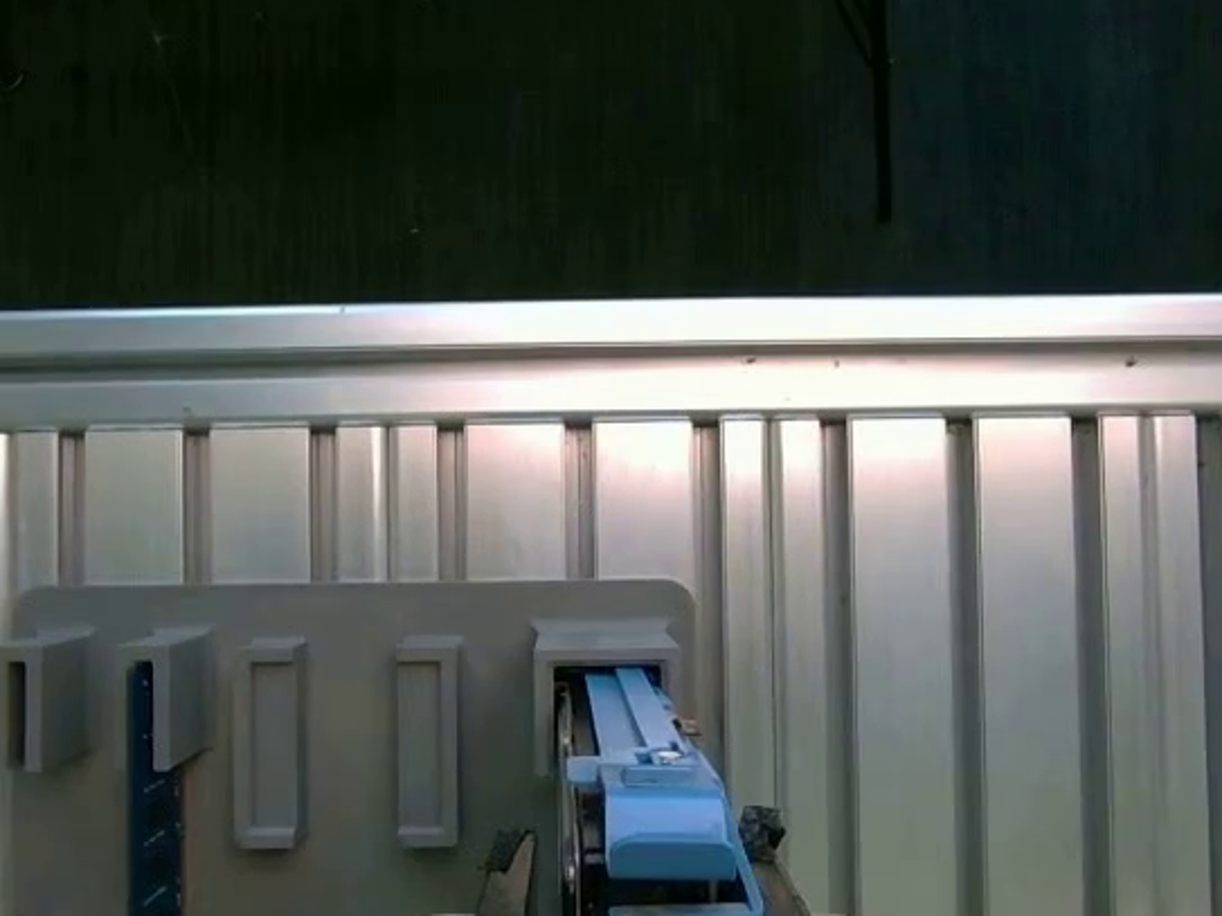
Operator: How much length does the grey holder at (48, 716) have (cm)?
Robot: 3.8 centimeters.
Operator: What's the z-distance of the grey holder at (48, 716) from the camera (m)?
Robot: 0.246 meters.
